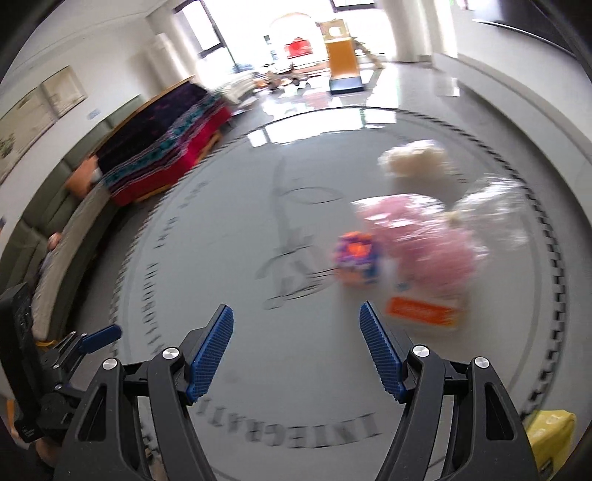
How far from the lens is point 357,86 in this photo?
5.252ft

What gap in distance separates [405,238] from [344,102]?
183.4 centimetres

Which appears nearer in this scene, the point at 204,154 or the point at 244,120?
the point at 204,154

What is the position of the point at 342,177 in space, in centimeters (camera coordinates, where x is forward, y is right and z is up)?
(31.9, 6.4, 10.8)

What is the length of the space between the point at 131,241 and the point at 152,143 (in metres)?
0.69

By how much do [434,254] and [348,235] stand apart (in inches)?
3.24

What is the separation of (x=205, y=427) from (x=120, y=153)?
5.428 feet

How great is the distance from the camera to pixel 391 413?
0.14 meters

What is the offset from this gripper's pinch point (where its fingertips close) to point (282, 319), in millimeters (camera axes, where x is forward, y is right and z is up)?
(91, -17, -34)

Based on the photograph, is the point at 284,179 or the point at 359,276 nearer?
the point at 359,276

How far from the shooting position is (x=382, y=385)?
0.16 metres

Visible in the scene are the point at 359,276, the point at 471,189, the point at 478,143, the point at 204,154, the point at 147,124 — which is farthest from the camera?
the point at 204,154

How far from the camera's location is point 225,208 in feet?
1.19

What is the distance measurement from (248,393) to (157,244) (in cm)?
33.2

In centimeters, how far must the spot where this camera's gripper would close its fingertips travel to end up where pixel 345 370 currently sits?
9.1

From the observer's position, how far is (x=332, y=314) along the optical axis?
20.8cm

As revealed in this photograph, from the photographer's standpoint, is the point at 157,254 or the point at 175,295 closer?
the point at 175,295

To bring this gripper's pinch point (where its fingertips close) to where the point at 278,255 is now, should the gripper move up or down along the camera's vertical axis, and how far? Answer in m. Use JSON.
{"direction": "up", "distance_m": 0.030}

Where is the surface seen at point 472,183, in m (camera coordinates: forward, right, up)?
(0.238, 0.244, 0.094)

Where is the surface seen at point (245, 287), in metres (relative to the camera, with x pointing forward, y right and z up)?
(0.257, -0.063, -0.044)

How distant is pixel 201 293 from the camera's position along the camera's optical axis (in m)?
0.27

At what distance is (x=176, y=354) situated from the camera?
68 mm

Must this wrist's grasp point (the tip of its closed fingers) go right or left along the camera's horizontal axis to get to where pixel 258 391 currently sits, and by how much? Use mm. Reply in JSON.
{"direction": "left", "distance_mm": 40}

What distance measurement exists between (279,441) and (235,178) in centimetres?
42.1

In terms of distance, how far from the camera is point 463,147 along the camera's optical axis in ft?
0.93

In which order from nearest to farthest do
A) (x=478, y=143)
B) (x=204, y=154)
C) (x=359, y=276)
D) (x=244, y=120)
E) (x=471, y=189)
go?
1. (x=359, y=276)
2. (x=471, y=189)
3. (x=478, y=143)
4. (x=204, y=154)
5. (x=244, y=120)

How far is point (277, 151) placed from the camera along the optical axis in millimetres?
424
